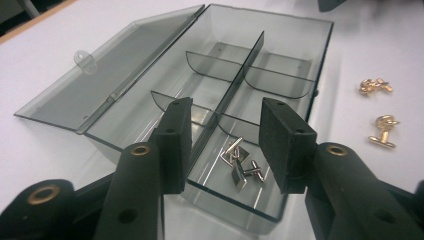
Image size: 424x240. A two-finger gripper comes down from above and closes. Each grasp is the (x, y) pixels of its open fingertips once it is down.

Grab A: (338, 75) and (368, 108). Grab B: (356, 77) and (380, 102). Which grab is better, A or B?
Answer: B

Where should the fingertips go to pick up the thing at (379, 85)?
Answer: [[358, 72], [387, 105]]

